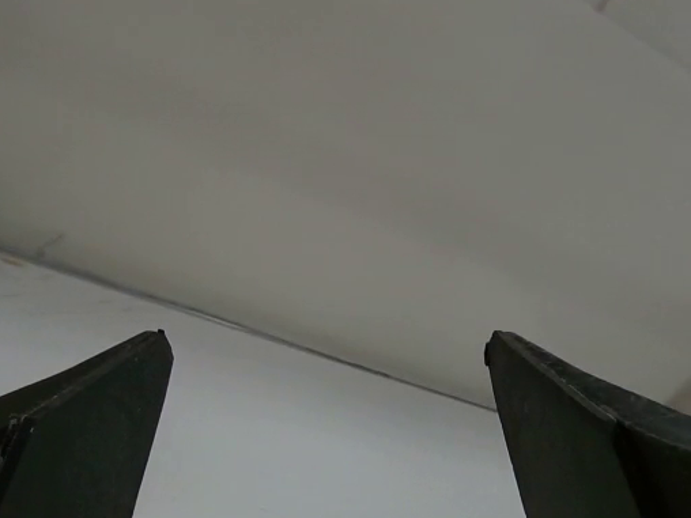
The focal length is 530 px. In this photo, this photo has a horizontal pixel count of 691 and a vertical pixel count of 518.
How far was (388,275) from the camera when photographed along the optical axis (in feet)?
2.447

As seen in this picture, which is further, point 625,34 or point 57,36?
point 625,34

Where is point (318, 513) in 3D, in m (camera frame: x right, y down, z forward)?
(-0.028, 0.267, 0.545)

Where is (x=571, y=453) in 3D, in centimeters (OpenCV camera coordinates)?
(4.1, 3.5, 9.4)

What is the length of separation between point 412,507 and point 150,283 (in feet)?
1.457

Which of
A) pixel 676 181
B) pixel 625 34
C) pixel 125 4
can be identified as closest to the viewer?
pixel 125 4

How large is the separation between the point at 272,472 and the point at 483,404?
1.467ft

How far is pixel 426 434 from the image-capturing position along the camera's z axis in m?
0.740

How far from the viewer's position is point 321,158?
653mm

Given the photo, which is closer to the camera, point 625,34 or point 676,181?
point 625,34

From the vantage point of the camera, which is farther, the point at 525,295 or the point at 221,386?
the point at 525,295

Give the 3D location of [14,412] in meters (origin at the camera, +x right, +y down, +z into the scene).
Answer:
(-0.055, 0.026, 0.087)

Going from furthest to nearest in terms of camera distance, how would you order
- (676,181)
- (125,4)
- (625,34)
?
(676,181), (625,34), (125,4)

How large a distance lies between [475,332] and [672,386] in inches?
15.95

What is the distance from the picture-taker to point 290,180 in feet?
2.179

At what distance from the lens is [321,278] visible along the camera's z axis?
0.739 meters

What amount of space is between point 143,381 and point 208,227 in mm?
575

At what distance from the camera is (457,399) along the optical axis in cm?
85.9

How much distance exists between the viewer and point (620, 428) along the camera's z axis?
7.8 centimetres

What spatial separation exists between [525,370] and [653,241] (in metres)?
0.754

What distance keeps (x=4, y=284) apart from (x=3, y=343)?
9.5 cm

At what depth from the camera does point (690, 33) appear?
24.44 inches

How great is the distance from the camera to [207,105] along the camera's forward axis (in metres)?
0.612
